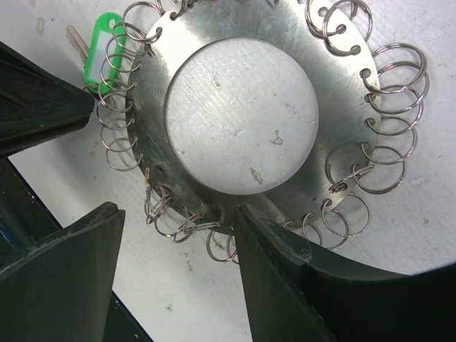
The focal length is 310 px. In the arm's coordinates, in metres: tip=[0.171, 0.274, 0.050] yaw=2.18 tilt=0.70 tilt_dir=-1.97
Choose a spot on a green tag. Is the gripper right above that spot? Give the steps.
Green tag: pixel (108, 19)
Where the gripper would land: (208, 179)
Offset right in the picture ≈ -0.066 m
Offset up in the picture ≈ 0.094 m
Picture right, in the arm's axes = (cos(yaw), sin(yaw)) = (cos(2.18), sin(2.18)) = (-0.572, 0.820)
Picture up, in the arm's axes = (-sin(yaw), cos(yaw)) = (-0.820, -0.572)
Move = offset right * picture right + offset up * picture up = -0.066 * (-0.572, 0.820) + 0.094 * (-0.820, -0.572) = (-0.039, -0.108) m
Goal = tip + move = (0.171, 0.274) + (-0.039, -0.108) = (0.132, 0.166) m
Length of the move = sqrt((-0.039)^2 + (-0.108)^2) = 0.115 m
Lined up (within 0.02 m)? 0.115 >= 0.02, so no
